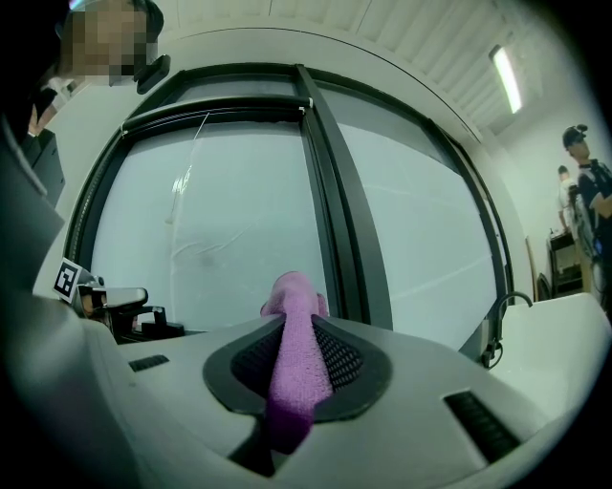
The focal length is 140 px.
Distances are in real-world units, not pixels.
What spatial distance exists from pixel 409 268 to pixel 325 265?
29.6cm

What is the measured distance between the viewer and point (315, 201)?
39.9 cm

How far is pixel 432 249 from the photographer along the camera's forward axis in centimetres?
45.7

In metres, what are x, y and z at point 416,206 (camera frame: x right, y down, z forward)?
(0.449, -0.148, 0.499)

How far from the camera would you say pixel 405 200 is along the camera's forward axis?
0.494 metres

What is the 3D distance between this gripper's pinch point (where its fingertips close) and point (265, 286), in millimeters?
246

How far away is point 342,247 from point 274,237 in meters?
0.174

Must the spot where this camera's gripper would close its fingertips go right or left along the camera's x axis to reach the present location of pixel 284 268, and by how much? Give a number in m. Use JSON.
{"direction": "left", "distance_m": 0.048}

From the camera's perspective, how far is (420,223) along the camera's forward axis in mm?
478

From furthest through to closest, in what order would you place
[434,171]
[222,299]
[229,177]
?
[434,171]
[229,177]
[222,299]

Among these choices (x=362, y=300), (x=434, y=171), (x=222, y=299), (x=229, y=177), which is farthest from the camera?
(x=434, y=171)

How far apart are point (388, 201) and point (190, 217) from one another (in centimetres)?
63.6

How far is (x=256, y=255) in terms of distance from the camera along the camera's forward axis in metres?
0.345

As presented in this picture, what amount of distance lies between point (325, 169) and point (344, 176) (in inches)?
2.08

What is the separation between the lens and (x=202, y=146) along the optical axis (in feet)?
1.317

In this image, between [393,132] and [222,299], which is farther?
[393,132]

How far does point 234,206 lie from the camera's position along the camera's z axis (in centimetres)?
36.7

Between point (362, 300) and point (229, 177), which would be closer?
point (362, 300)

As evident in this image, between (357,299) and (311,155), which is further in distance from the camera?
(311,155)

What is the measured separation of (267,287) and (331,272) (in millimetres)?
157

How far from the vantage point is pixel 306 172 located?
1.448ft

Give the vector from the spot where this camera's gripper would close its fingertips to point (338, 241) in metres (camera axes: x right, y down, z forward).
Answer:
(0.075, -0.057, 0.192)

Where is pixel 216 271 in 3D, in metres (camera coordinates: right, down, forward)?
(-0.219, 0.071, 0.315)

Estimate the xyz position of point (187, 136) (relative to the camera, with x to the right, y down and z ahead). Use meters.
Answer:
(-0.482, -0.434, 0.404)

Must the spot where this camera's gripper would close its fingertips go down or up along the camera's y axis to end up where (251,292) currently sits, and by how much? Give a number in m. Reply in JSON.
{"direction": "down", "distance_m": 0.065}

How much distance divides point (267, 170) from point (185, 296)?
423 millimetres

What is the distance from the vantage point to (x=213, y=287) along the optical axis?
0.304m
